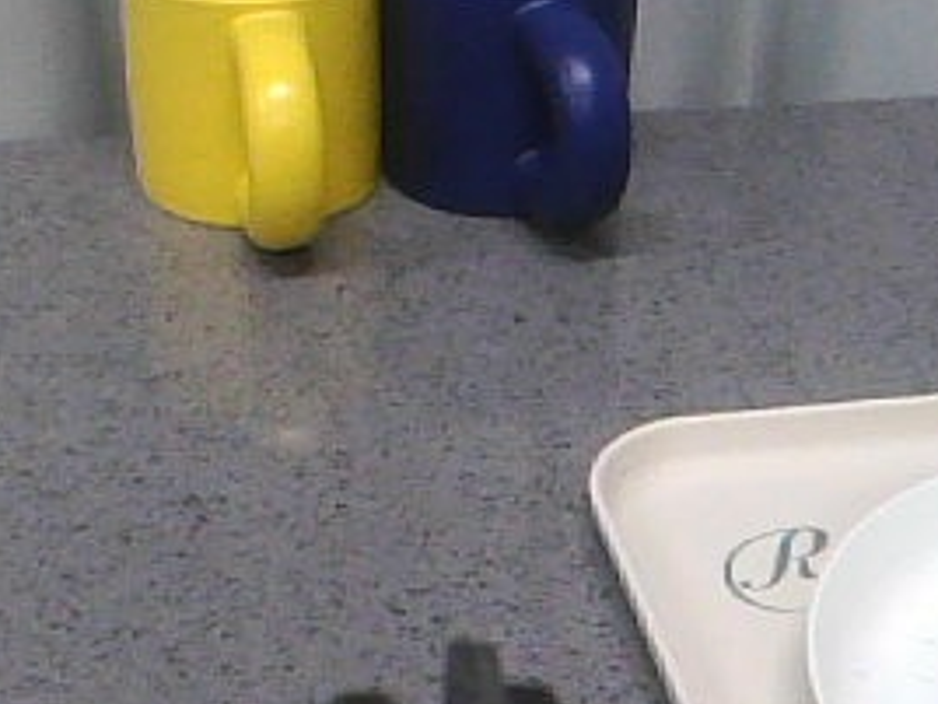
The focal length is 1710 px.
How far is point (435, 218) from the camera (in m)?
0.59
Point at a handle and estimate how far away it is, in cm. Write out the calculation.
Location: (278, 85)
Opposite edges: (273, 11), (287, 245)
Size in pixels = √((287 - 273)² + (245 - 11)²) = 234 px
Actual size ≈ 7.3 cm
Distance = focal length × actual size / size in pixels = 1710 × 7.3 / 234 = 53.3 cm
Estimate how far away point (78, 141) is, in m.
0.65
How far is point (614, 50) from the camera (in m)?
0.54
